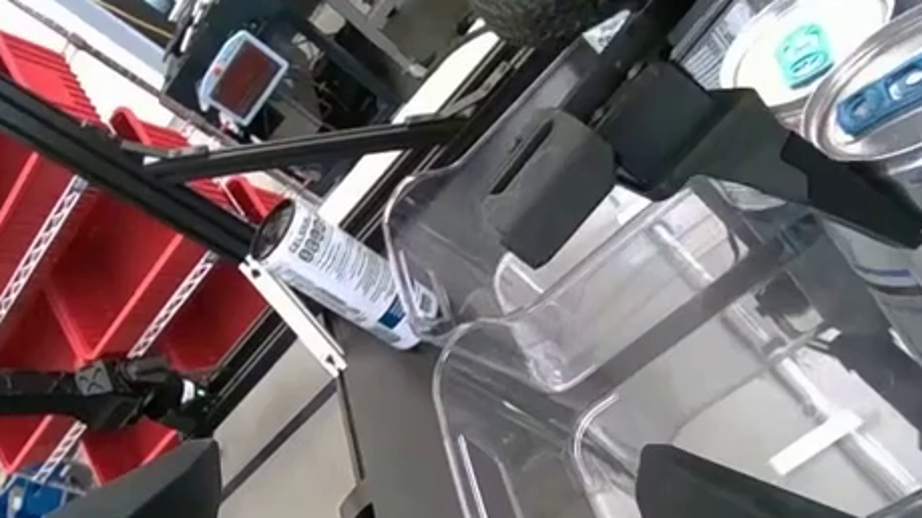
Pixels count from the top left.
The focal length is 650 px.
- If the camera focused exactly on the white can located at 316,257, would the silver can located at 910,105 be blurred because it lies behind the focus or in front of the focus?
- In front of the focus.
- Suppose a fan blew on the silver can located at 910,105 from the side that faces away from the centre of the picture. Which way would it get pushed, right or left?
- Left.
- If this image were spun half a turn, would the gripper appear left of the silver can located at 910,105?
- No.
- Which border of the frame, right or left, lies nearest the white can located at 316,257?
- Left.
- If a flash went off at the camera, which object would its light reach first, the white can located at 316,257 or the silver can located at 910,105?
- The silver can.
